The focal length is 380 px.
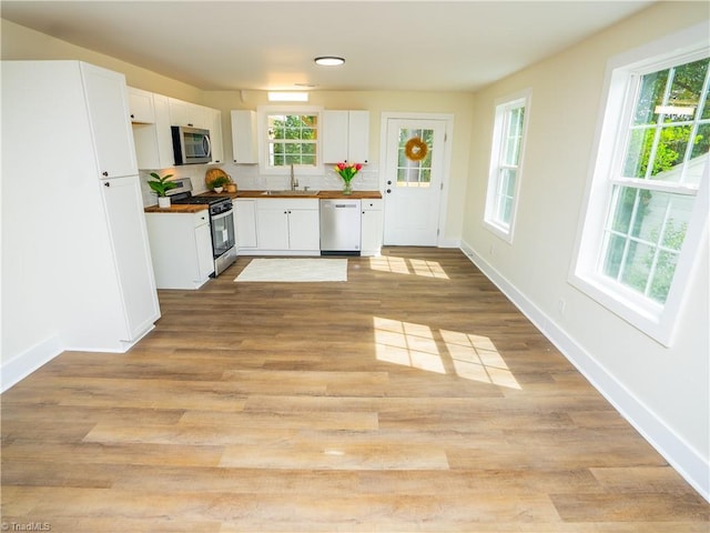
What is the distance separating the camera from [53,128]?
8.07 ft

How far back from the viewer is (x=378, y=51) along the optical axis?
3.25 metres

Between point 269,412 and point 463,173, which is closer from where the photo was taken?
point 269,412

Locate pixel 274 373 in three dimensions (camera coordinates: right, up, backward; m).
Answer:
(-0.58, -0.77, -2.69)

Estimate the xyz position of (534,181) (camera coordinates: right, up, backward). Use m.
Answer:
(1.75, 0.83, -3.66)

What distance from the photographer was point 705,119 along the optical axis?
6.46ft

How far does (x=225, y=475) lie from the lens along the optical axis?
183cm

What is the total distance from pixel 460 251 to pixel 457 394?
3846 mm

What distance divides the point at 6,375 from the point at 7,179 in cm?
130

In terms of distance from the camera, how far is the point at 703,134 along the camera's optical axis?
197cm

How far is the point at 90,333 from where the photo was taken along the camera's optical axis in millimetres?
2926

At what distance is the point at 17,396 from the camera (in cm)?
240

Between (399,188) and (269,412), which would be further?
(399,188)

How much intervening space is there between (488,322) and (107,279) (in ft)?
10.6

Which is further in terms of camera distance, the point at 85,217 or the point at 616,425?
the point at 85,217

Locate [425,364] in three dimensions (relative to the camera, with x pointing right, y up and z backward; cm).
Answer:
(53, -74, -281)

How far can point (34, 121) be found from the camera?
2443 millimetres

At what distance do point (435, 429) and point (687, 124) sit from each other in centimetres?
221

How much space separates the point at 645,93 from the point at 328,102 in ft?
13.8

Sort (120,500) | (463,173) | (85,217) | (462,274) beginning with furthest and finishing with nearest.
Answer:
(463,173) > (462,274) > (85,217) > (120,500)

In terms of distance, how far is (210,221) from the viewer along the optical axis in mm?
4492

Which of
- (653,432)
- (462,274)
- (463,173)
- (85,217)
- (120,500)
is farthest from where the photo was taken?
(463,173)

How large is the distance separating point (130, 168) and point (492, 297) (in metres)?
3.66
